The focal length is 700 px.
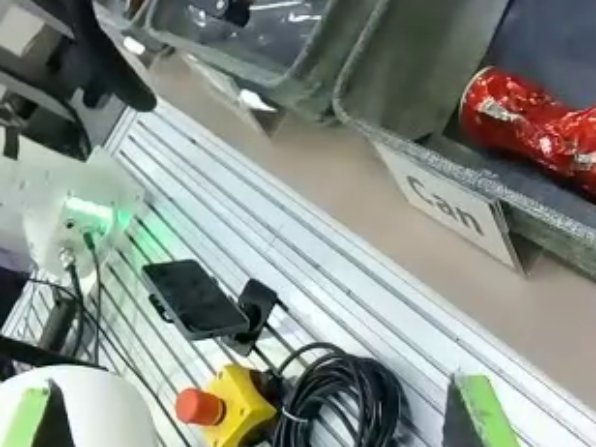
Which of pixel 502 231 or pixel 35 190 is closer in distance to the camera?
pixel 502 231

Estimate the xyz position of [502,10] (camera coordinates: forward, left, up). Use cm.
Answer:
(52.3, -16.3, 16.6)

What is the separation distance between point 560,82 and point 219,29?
428 millimetres

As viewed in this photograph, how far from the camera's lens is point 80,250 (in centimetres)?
107.0

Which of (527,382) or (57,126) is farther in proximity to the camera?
(57,126)

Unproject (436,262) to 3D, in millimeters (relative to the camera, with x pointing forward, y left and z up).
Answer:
(504, -101, -28)

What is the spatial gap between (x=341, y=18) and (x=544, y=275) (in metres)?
0.262

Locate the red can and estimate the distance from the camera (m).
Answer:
[548,130], 0.415 m

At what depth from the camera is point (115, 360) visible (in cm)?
95.8

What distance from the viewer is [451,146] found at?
0.518 m

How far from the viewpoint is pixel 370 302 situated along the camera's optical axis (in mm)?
708

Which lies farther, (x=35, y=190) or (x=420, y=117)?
(x=35, y=190)

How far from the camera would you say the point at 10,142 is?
103.4cm

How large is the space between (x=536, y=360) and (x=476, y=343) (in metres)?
0.181

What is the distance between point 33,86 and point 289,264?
194.9cm

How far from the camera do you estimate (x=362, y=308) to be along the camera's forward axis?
711 mm

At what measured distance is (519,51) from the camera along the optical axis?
19.74 inches

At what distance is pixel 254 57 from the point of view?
72.6cm
